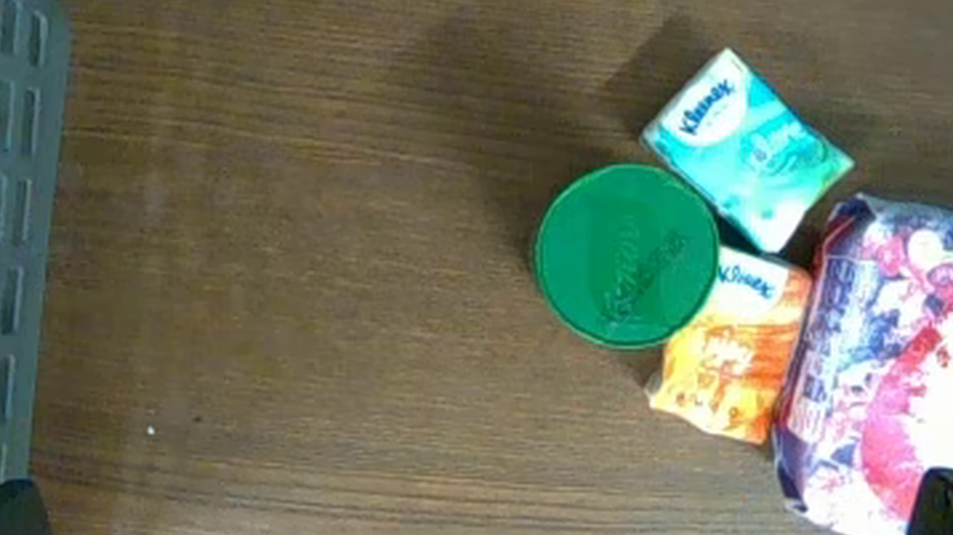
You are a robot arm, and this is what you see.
How wide does the green lid measure in centimetres?
6.4 cm.

Estimate the real-world distance between the green lid at <629, 243> and the teal packet at <730, 137>. [centimetres]
8.3 cm.

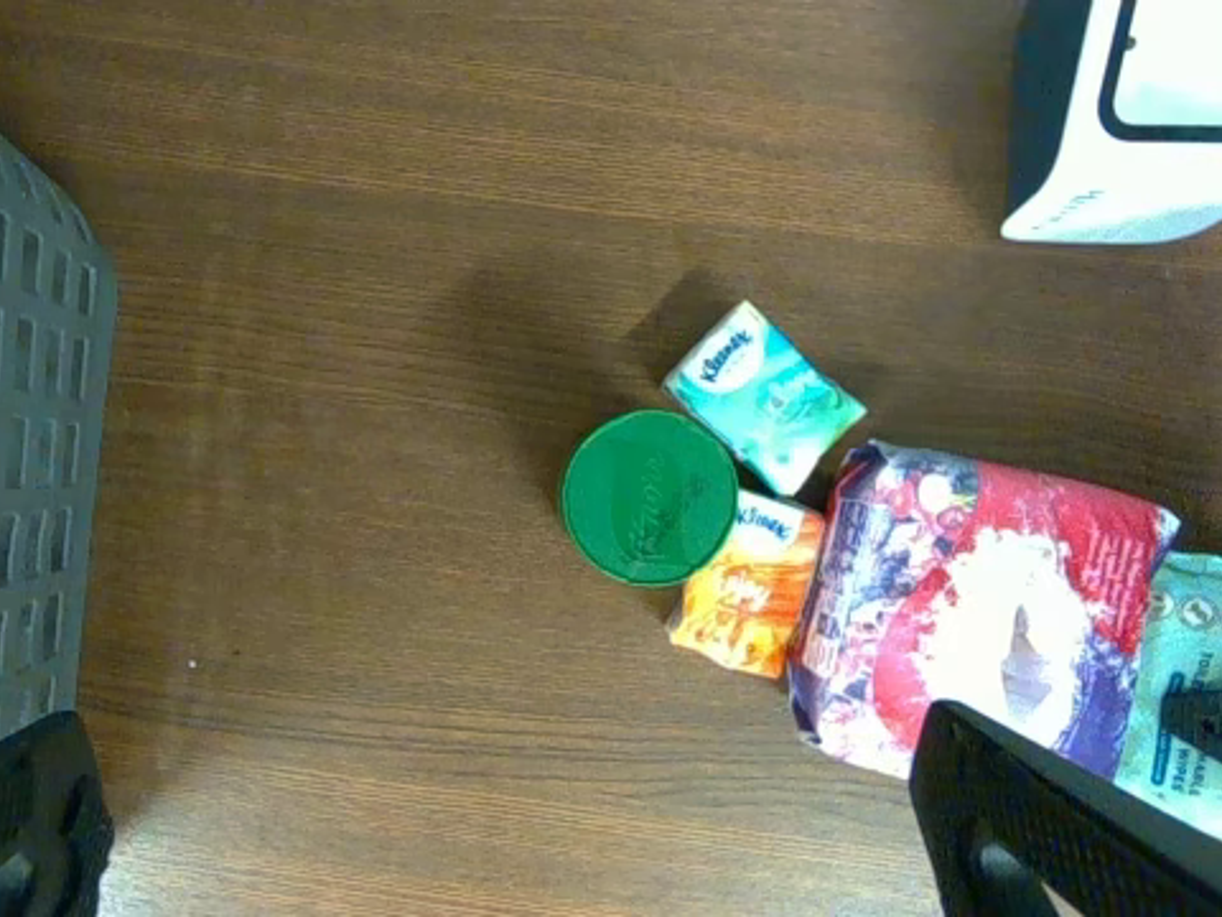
Estimate the real-world distance between the teal packet at <744, 383> and the green lid at <647, 492>. [centimetres]
8.5 cm.

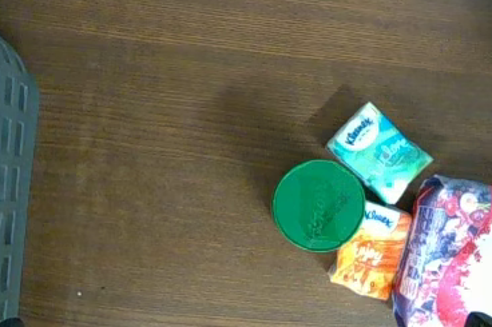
Estimate the real-world distance between the green lid at <320, 199> and the teal packet at <371, 146>. [centimetres]
8.3 cm.

